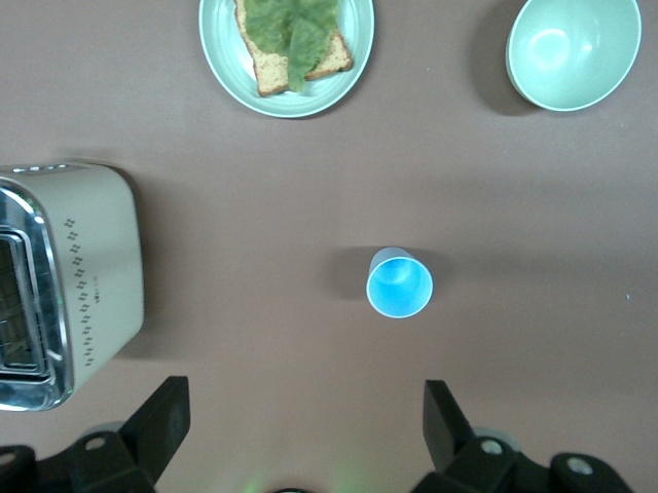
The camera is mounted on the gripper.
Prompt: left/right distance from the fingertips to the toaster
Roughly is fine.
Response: 10 inches to the left

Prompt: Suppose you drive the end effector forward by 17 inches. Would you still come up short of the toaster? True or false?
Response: False

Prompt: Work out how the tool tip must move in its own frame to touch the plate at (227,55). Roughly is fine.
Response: 5 inches to the left, 11 inches up, 13 inches forward

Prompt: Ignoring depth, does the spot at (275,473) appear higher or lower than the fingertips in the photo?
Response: Lower

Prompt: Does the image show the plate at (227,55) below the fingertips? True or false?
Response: False

